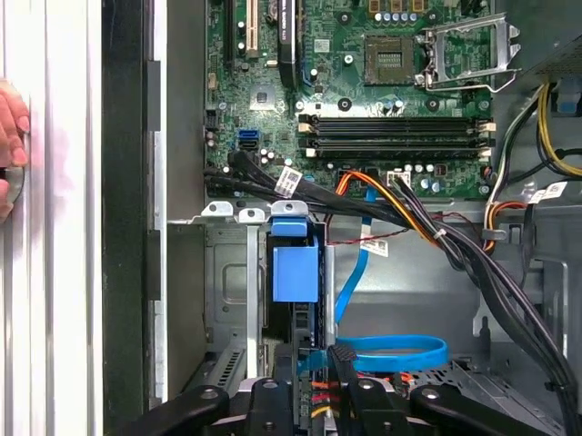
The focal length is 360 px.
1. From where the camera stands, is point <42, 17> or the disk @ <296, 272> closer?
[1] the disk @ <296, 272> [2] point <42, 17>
1
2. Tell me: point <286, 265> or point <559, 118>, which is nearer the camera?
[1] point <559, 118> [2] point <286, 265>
2
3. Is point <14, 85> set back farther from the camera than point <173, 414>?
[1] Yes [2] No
1
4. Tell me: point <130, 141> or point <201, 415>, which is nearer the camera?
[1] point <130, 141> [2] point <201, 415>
2
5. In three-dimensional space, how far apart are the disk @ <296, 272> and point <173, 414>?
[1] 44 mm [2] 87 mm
2
